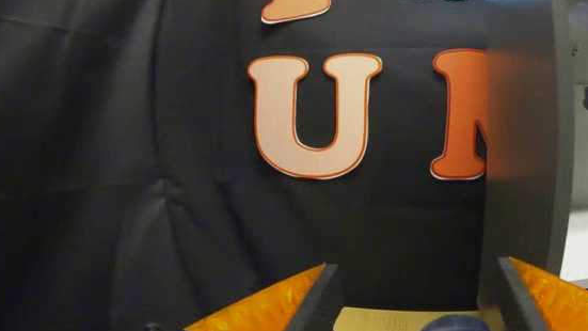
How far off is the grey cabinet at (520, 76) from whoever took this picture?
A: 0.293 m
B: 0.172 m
A

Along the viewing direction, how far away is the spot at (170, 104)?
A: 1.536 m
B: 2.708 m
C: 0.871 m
C

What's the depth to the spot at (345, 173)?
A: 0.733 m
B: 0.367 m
A

